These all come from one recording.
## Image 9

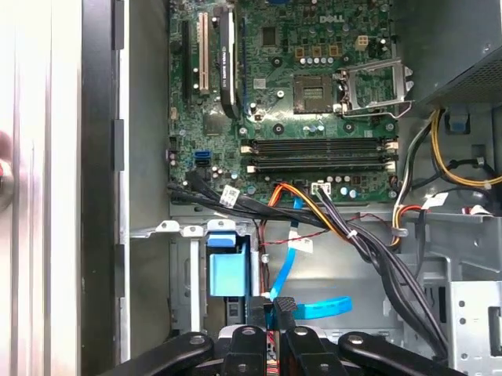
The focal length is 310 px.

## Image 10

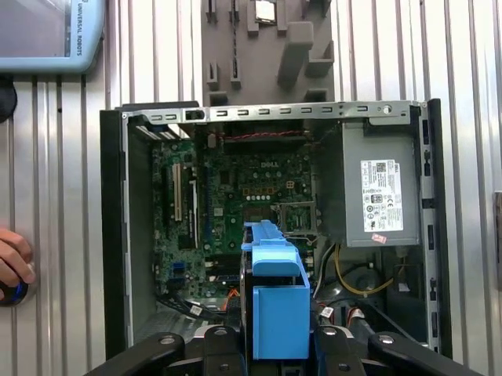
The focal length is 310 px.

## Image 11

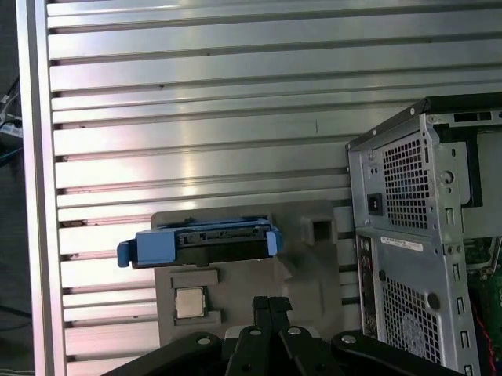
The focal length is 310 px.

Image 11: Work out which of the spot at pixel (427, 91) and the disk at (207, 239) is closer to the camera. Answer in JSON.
{"answer": "disk at (207, 239)"}
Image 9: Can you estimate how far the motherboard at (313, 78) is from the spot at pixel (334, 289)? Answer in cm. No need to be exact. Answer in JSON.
{"answer_cm": 23}
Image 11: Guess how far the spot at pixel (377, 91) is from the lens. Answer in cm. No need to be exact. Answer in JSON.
{"answer_cm": 39}
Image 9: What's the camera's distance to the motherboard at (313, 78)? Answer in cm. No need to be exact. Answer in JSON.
{"answer_cm": 34}
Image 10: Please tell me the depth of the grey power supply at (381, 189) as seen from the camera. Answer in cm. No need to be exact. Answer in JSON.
{"answer_cm": 34}
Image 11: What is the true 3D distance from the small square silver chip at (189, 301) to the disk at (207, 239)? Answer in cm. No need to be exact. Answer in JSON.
{"answer_cm": 17}
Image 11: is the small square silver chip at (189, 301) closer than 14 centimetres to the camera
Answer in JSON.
{"answer": false}
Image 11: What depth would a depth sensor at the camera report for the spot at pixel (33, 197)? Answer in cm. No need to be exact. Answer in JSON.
{"answer_cm": 37}
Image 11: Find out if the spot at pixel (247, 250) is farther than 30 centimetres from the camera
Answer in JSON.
{"answer": false}
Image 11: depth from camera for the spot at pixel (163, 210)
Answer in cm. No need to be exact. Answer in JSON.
{"answer_cm": 38}
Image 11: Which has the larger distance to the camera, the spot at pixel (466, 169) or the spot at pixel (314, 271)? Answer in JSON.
{"answer": "spot at pixel (314, 271)"}
